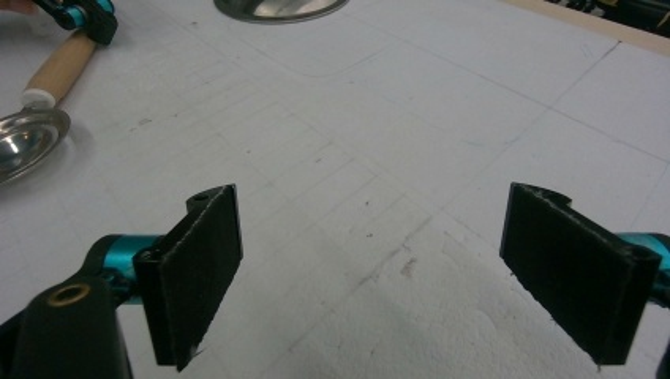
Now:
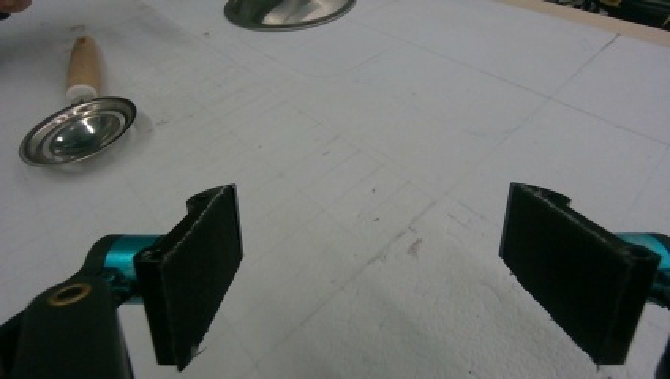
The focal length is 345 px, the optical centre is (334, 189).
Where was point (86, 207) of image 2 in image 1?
[61, 214]
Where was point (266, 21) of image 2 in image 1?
[258, 12]
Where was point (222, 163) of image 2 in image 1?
[208, 168]
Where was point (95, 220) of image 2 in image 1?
[71, 228]
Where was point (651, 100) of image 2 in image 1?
[651, 113]
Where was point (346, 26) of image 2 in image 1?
[342, 20]
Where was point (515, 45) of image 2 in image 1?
[516, 48]
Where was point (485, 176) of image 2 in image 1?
[483, 190]
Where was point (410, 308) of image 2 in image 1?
[402, 334]
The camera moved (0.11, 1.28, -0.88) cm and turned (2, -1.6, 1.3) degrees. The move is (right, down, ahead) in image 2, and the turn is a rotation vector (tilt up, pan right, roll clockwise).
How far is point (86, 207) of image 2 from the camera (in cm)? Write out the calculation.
Match in image 1: (61, 214)
Lens distortion: small
Corrected for the turn = (61, 214) rotated by (-2, 1.6, -1.3) degrees = (76, 231)
Parallax in y = 231 - 207 = 24 px
Pixels from centre = 231 - 189 = 42 px
Depth = (focal length · move down - pixels from centre · move ahead) / parallax = (345 · 1.28 - 42 · (-0.88)) / 24 = (441.6 - (-36.96)) / 24 = 478.56 / 24 = 19.9 cm
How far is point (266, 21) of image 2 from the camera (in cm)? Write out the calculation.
Match in image 1: (258, 12)
Lens distortion: small
Corrected for the turn = (258, 12) rotated by (-2, 1.6, -1.3) degrees = (265, 30)
Parallax in y = 30 - 21 = 9 px, too small to triangulate
Depth by eye ≈ 35.4 cm
